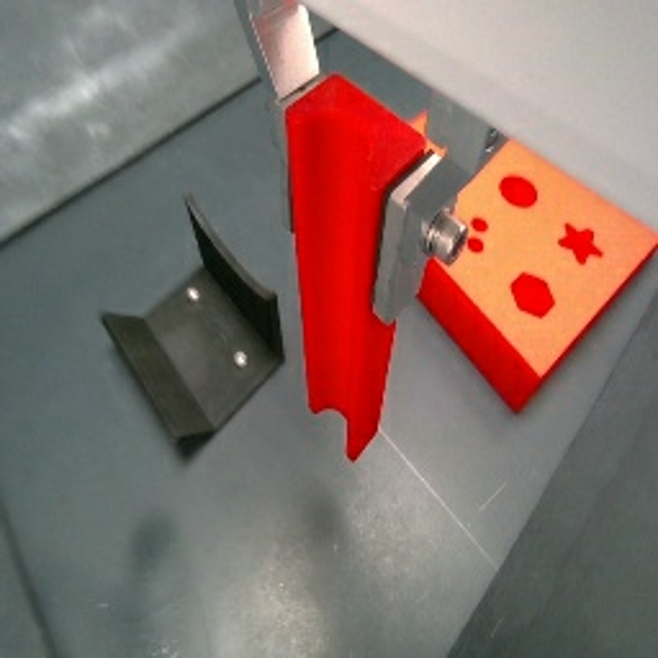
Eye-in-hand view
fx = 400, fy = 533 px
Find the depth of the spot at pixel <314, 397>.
Close to 9 inches.
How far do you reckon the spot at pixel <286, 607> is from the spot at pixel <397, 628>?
roughly 3 inches
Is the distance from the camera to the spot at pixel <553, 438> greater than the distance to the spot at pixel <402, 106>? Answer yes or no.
No
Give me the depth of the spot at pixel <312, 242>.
The camera is 6 inches from the spot at pixel <312, 242>.
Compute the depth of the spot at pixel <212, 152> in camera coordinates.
Looks like 19 inches.
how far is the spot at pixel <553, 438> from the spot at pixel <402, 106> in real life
14 inches
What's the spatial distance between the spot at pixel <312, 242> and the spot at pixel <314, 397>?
The distance is about 4 inches.
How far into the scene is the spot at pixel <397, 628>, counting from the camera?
Approximately 11 inches.
